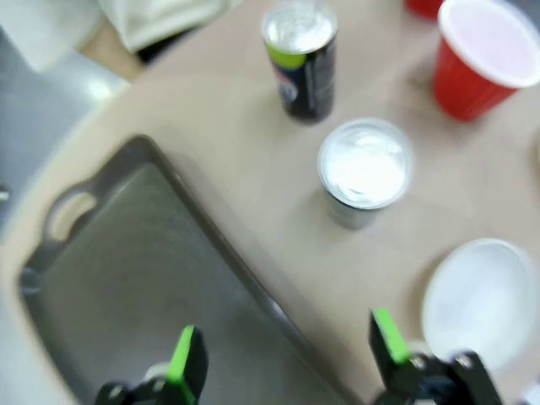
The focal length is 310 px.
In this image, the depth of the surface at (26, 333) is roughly 27.2 centimetres.
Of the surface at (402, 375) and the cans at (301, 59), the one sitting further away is the cans at (301, 59).
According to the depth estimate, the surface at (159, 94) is 29.3 centimetres from the camera.
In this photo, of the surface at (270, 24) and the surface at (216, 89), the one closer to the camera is the surface at (270, 24).
